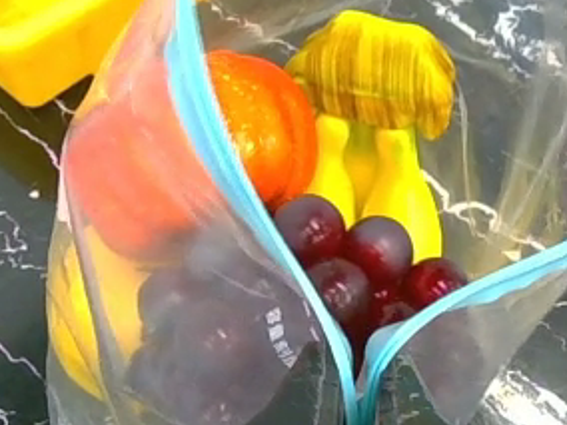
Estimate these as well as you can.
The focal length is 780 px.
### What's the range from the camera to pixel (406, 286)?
In camera coordinates, pixel (406, 286) has a depth of 0.236 meters.

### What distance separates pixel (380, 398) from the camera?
The z-distance from the camera to pixel (380, 398) is 0.125 meters.

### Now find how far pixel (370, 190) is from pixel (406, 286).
The vector from pixel (406, 286) to pixel (370, 190) has a length of 0.057 meters.

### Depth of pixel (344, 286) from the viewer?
The camera is separated from pixel (344, 286) by 0.214 meters.

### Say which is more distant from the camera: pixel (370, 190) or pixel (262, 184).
Comparing pixel (370, 190) with pixel (262, 184), the object at greater depth is pixel (370, 190).

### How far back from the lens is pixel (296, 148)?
In camera coordinates, pixel (296, 148) has a depth of 0.252 meters.

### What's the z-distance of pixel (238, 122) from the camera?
From the lens, pixel (238, 122) is about 0.243 meters away.

